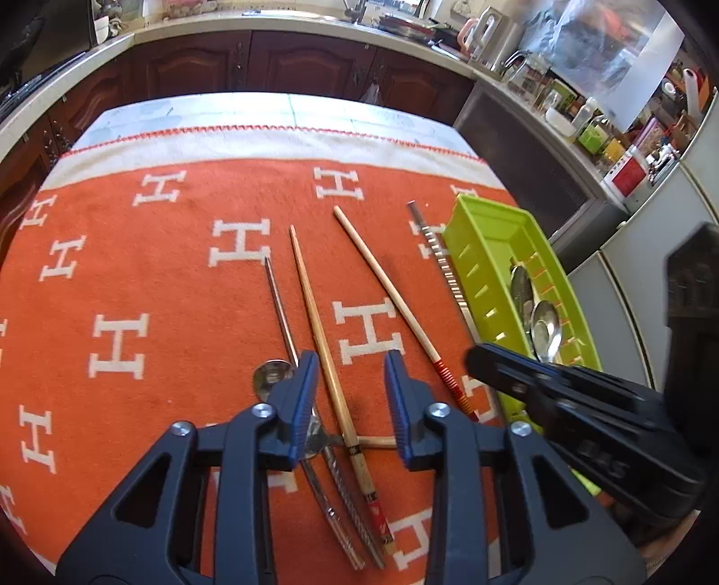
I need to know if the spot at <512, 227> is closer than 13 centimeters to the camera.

No

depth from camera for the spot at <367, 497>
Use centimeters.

11.8 centimeters

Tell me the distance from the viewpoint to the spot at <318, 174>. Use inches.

10.2 inches

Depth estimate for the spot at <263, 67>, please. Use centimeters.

57.3 centimeters

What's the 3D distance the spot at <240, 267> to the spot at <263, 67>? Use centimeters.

73.2 centimeters

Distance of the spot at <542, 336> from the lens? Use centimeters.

20.9 centimeters

